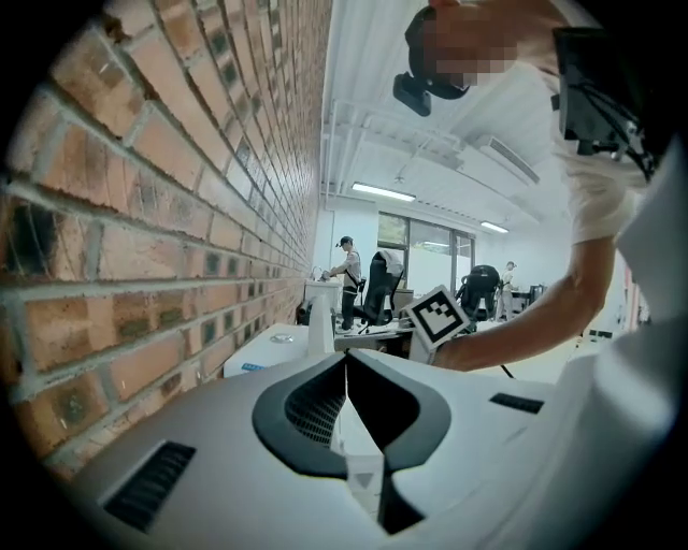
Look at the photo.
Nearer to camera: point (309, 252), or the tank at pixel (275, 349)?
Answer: the tank at pixel (275, 349)
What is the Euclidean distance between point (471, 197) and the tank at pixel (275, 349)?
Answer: 4.42m
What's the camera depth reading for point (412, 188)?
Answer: 3.22m
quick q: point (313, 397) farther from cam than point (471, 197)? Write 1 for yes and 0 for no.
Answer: 0
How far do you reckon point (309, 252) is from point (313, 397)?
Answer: 2.29m
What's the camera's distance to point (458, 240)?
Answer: 4.23m
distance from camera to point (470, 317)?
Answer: 2.17m
